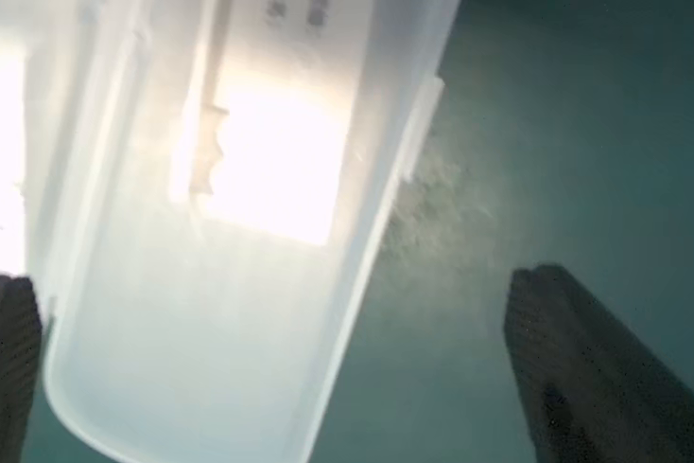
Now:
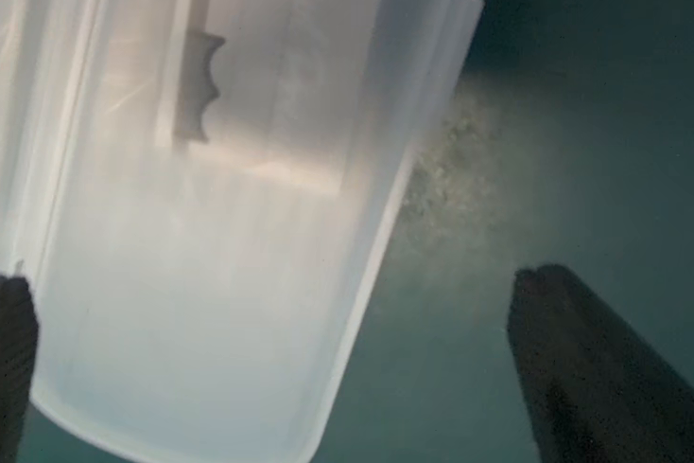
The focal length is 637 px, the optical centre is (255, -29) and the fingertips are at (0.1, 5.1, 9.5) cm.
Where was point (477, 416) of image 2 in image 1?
[450, 436]
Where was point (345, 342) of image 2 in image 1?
[332, 367]
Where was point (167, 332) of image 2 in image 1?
[178, 358]
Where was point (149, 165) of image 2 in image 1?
[165, 214]
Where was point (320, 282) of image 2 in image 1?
[310, 314]
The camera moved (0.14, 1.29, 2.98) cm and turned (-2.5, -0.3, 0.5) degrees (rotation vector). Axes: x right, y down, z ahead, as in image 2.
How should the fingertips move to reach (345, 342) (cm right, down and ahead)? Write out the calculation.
Same point in image 1: (332, 367)
Lens distortion: small, but non-square pixels can throw off triangulation
Depth by eye ≈ 15.6 cm
Right of the camera ≈ 2.2 cm
Down from the camera ≈ 8.5 cm
From the fingertips = (right, down, depth) − fingertips = (2.2, 8.5, 15.6) − (0.1, 5.1, 9.5) = (2.1, 3.4, 6.1) cm
Is that point where the fingertips would close? no
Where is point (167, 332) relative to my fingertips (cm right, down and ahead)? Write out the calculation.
Same point in image 1: (178, 358)
Lens distortion: small
Without the rotation = (178, 358) rotated by (2.5, 0.3, -0.5) degrees = (186, 321)
Shift in x = 186 − 167 = 19 px
Pixels from centre = 186 − 255 = -69 px
Depth = (focal length × move right − pixels from centre × move ahead) / shift = (637 × 0.14 − (-69) × 2.98) / 19 = (89.18 − (-205.62)) / 19 = 294.8 / 19 = 15.5 cm
Right of the camera ≈ -2.1 cm
Down from the camera ≈ 8.2 cm
From the fingertips = (right, down, depth) − fingertips = (-2.1, 8.2, 15.5) − (0.1, 5.1, 9.5) = (-2.2, 3.1, 6.0) cm
Is that point where the fingertips would close? no
